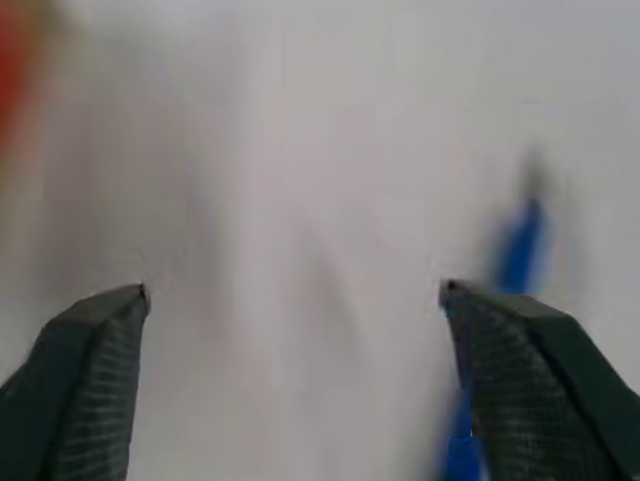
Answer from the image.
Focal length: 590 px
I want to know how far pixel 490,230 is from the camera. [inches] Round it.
approximately 7 inches
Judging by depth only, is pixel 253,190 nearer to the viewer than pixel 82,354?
no
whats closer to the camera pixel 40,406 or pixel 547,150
pixel 40,406
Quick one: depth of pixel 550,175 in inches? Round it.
approximately 8 inches
